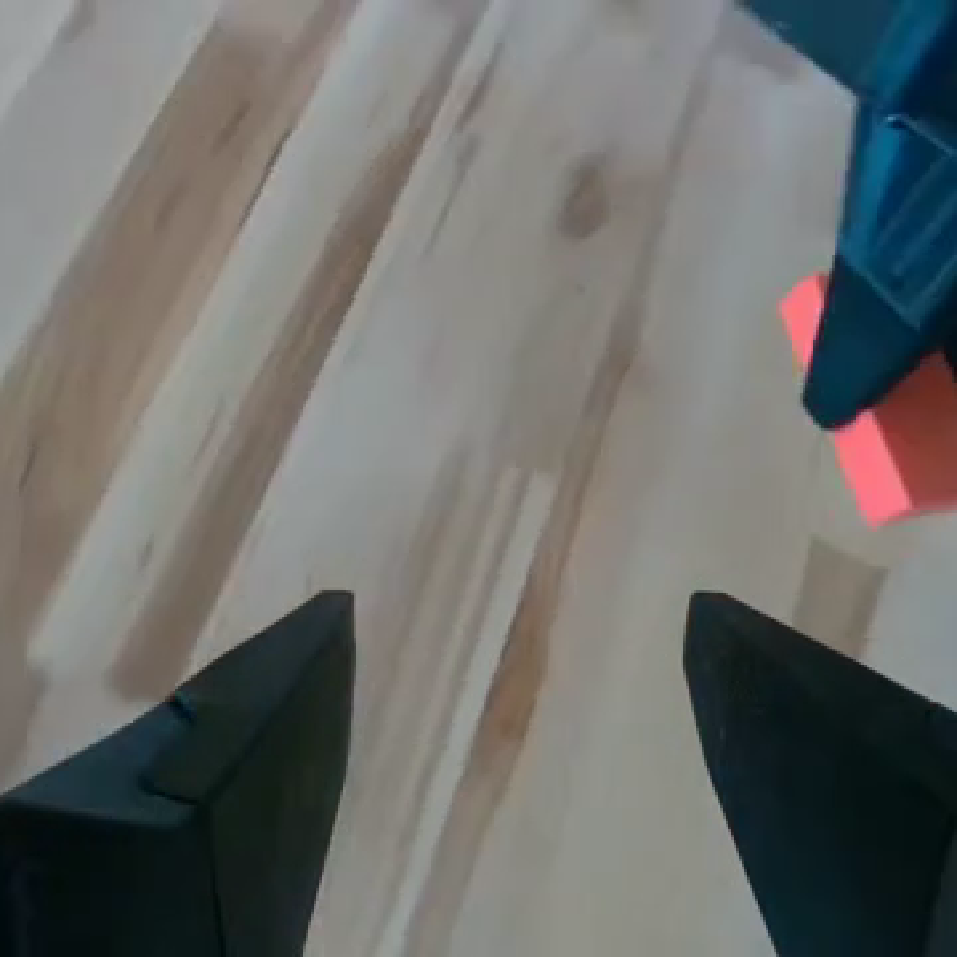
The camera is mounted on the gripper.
The axial distance from the jaws to the red block is 90 millimetres.
The left/right gap between the gripper fingers and the red block measures 94 millimetres to the right.
